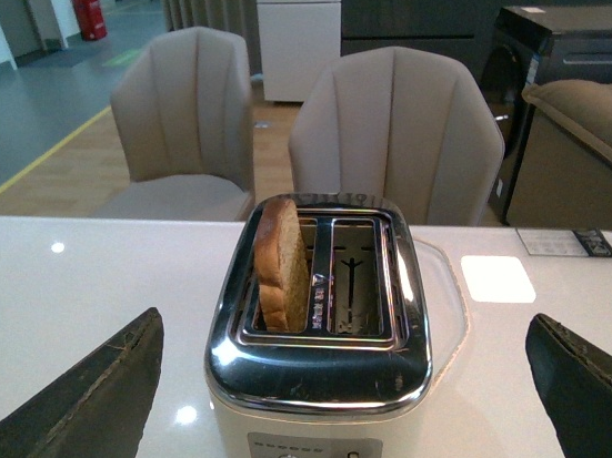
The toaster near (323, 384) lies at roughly 26.5 cm from the camera.
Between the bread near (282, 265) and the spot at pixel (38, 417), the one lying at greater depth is the bread near (282, 265).
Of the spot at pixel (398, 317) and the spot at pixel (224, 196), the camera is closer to the spot at pixel (398, 317).
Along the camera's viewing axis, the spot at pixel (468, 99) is 101.5 cm out.
